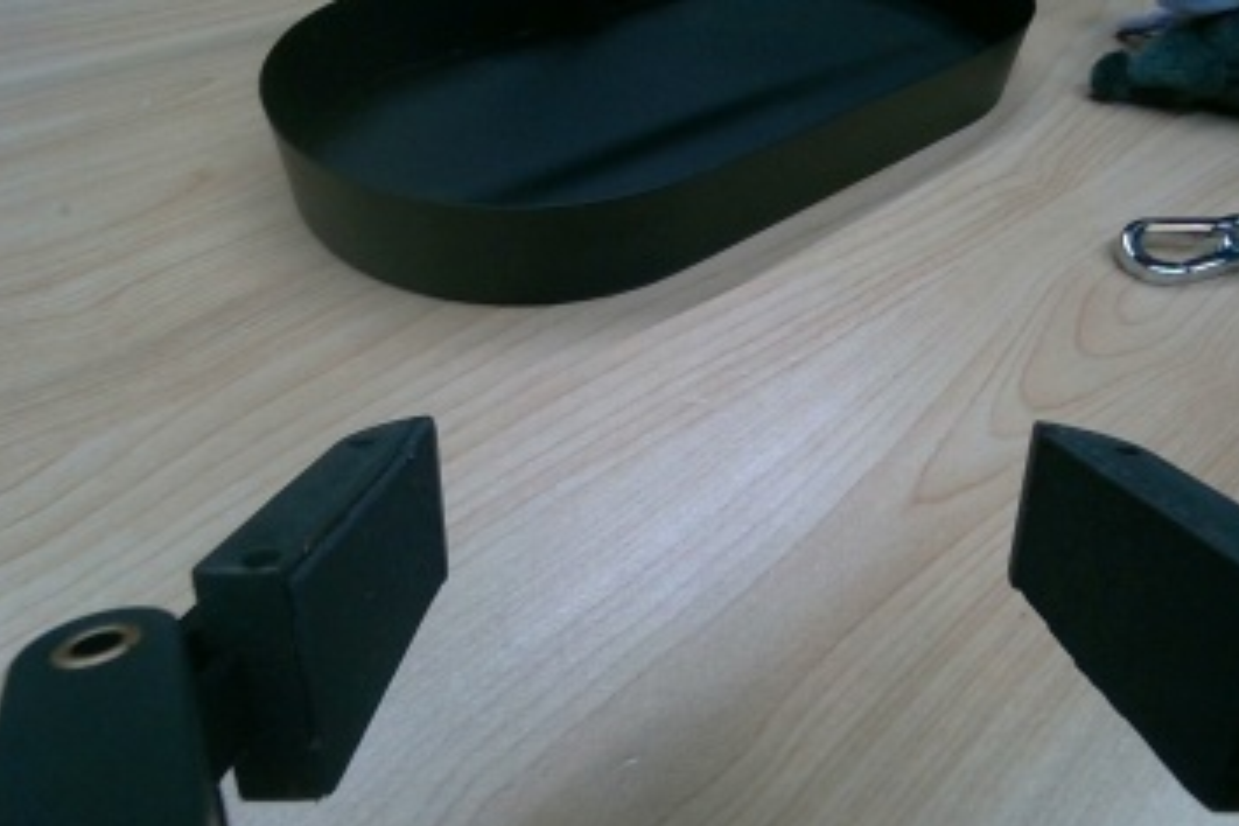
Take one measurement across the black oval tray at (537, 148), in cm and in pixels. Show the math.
Real size ≈ 19.6 cm
Edge pixels: (281, 152), (911, 152)
Size in the image = 911 - 281 = 630 px
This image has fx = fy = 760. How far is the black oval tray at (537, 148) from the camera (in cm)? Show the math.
Distance from the camera = focal length * real size / size in the image = 760 * 19.6 / 630 = 23.6 cm
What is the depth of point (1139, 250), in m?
0.225
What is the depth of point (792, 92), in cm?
28.5
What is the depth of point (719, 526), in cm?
16.2
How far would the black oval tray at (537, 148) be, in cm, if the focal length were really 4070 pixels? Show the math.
Distance from the camera = focal length * real size / size in the image = 4070 * 19.6 / 630 = 126.6 cm
